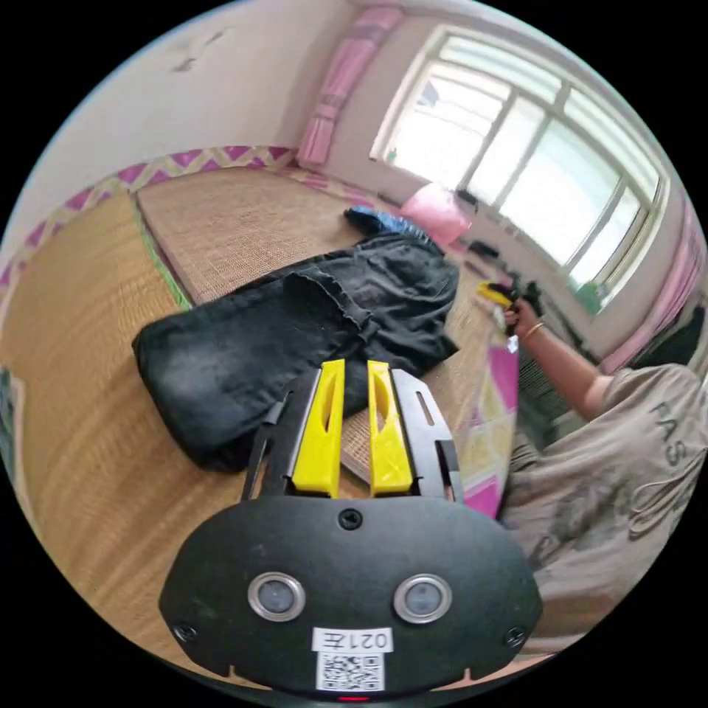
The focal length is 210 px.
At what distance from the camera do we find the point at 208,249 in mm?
475

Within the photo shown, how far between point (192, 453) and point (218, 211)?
0.981 meters

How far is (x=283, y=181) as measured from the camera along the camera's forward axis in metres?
1.238

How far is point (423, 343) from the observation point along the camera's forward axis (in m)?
0.486

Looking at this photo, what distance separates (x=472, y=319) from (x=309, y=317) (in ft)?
2.118

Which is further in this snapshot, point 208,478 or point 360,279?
point 360,279

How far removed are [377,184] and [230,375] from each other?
244.3cm

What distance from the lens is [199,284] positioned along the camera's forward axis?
38.5 centimetres

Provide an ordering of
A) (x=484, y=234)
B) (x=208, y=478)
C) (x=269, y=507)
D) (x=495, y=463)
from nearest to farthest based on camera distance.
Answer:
(x=269, y=507) < (x=208, y=478) < (x=495, y=463) < (x=484, y=234)

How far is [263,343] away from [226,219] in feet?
2.302

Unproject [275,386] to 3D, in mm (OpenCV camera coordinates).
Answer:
(-126, 40, 301)

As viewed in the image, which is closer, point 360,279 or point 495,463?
point 495,463

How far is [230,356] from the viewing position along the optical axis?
30.6 centimetres

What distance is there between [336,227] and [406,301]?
562 mm

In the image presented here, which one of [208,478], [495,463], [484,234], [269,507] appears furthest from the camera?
[484,234]

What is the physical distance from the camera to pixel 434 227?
3.843 feet

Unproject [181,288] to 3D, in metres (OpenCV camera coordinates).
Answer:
(-0.410, -0.167, 0.359)

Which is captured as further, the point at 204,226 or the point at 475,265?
the point at 475,265

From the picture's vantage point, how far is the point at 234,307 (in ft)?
1.195

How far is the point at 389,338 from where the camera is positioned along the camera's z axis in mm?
445

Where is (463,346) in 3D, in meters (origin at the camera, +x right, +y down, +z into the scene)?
(0.333, -0.045, 0.598)

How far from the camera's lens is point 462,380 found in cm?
50.8

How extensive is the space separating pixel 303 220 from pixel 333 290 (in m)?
0.617
